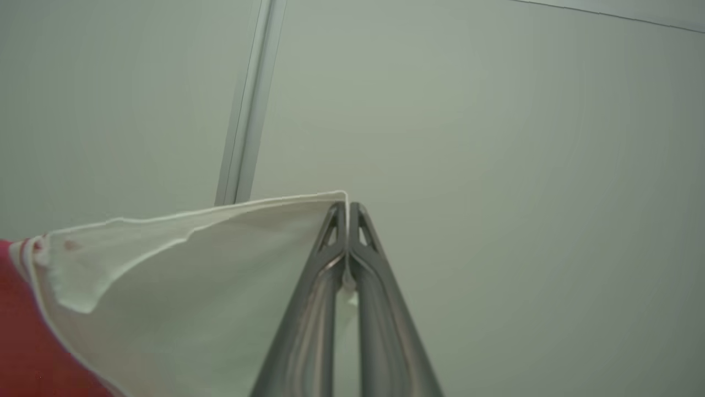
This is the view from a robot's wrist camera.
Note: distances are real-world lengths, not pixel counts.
If I drew a straight line from the point at [254, 144] to the point at [90, 108], how long would it be? Round it.
38 cm
What is the depth value of the point at [254, 144]? Round it.
55 cm
what is distance of the point at [87, 112] to the camera
Round it.
56 cm
Give me the depth of the point at [633, 114]. Round it.
50 cm
the depth at the point at [444, 35]? Round it.
52 cm
How far away does the point at [90, 108] sit from the point where this was shot? Round it.
56 cm
